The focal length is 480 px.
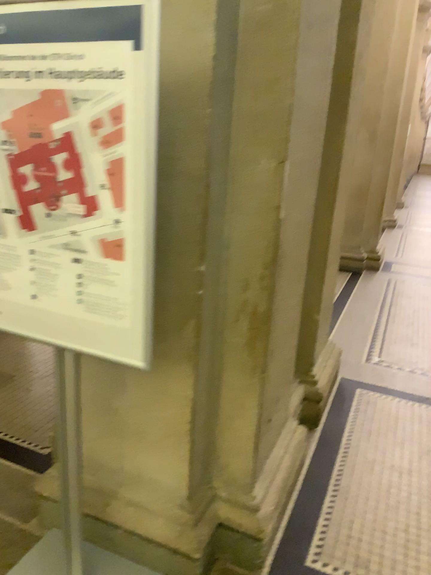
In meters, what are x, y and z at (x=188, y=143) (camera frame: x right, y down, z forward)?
(-0.07, -0.39, 1.37)

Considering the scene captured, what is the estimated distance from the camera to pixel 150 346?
5.08 feet

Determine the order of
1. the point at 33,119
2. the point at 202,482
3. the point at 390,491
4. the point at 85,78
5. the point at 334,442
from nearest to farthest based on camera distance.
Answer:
the point at 85,78 → the point at 33,119 → the point at 202,482 → the point at 390,491 → the point at 334,442

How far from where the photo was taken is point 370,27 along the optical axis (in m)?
2.57

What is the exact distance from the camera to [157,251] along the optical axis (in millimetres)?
1517

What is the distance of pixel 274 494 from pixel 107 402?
0.76 m

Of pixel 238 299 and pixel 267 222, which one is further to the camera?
pixel 238 299

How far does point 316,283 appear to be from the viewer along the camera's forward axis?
103 inches

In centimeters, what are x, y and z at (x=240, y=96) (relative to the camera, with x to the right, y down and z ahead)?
(8, -56, 145)

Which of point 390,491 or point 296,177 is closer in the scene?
point 296,177

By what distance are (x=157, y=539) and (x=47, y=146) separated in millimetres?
1362

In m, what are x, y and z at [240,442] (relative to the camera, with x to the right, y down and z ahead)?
(0.09, 0.59, 1.75)

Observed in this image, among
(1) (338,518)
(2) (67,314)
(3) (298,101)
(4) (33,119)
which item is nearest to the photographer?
(4) (33,119)

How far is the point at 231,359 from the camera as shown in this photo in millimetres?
1691

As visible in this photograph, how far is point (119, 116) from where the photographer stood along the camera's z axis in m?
1.07

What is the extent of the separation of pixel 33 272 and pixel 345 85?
5.60ft

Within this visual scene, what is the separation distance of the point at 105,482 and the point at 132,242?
111 cm

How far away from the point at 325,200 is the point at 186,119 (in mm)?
1315

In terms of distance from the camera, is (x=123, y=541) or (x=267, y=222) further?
(x=123, y=541)

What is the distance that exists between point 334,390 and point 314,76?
2129 mm

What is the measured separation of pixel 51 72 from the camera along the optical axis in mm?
1118

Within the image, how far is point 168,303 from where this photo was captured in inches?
60.2

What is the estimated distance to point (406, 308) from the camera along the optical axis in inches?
189
